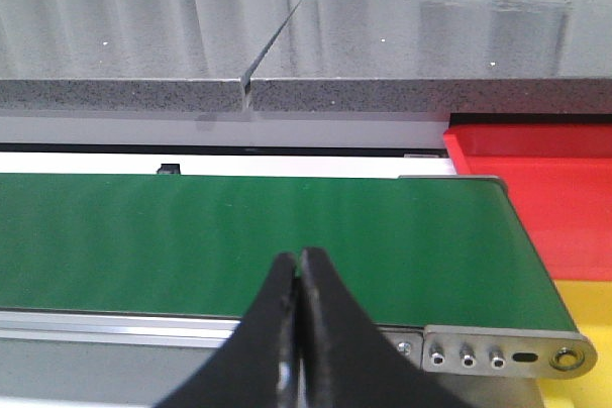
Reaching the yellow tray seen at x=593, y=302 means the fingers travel 19.3 cm to the right, 13.8 cm down and 18.1 cm forward.
